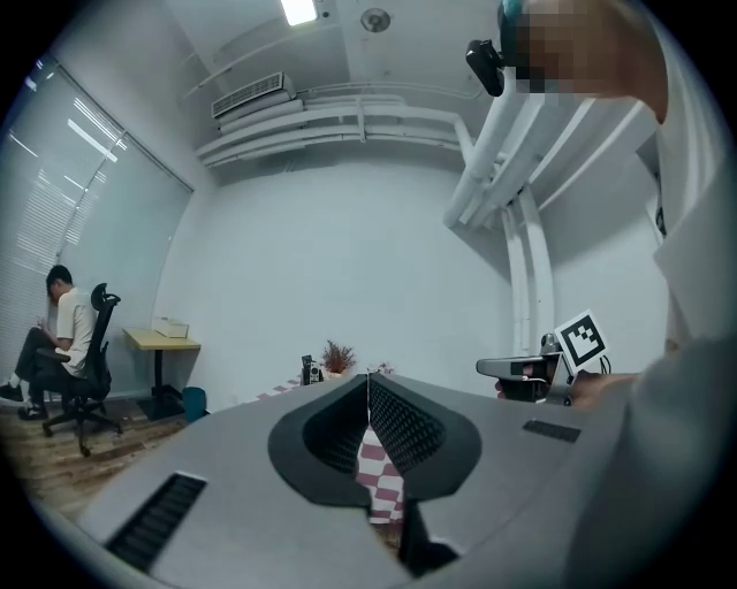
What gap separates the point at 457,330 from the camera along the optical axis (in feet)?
3.583

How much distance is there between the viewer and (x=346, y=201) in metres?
1.385

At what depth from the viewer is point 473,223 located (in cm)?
119.6

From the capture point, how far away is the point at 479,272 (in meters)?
1.170

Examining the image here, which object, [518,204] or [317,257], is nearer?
[518,204]

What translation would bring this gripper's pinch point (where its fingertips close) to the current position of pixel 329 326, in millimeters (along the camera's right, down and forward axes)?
(-267, 183, 1060)

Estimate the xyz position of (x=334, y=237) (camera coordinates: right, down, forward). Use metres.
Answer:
(-0.258, -0.427, 1.315)

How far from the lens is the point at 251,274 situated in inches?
51.93

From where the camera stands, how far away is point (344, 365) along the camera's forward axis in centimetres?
102.5

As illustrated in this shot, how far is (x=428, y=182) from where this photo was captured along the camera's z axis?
137.1 cm

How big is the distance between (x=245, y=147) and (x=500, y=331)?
283.0cm

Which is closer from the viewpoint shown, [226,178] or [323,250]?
[323,250]

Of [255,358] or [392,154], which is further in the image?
[392,154]

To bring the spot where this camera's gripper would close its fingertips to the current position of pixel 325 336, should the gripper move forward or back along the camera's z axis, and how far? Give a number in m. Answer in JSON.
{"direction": "forward", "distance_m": 1.047}

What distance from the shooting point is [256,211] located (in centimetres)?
147.1

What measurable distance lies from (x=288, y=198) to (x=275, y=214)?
20.1 cm

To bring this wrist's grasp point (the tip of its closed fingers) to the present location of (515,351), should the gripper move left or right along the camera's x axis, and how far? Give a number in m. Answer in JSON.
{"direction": "right", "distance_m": 0.815}

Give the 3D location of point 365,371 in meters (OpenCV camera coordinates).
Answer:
(-0.012, 0.522, 1.086)

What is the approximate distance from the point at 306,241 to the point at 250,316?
0.768 meters

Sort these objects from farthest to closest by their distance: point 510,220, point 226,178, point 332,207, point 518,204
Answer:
1. point 226,178
2. point 332,207
3. point 510,220
4. point 518,204

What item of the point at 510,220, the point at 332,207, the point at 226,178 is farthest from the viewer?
the point at 226,178

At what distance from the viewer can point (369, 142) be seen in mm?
1559

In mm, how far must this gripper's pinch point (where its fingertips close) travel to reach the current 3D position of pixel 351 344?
1070

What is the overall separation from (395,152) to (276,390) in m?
2.199

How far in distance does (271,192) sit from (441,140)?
5.516 ft

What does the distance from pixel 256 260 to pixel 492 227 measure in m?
2.034

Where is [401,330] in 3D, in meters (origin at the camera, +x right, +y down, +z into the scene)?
(0.224, 0.258, 1.125)
